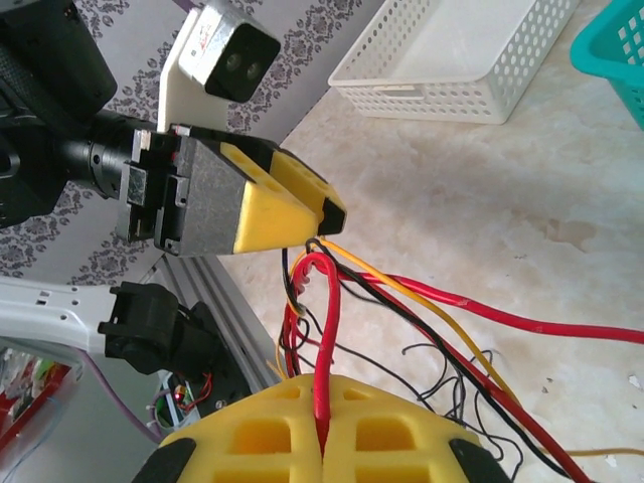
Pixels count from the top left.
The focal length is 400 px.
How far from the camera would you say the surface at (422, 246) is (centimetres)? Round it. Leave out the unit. 43
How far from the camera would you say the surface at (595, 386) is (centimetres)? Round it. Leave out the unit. 28
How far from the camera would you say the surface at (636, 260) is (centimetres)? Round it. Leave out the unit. 30
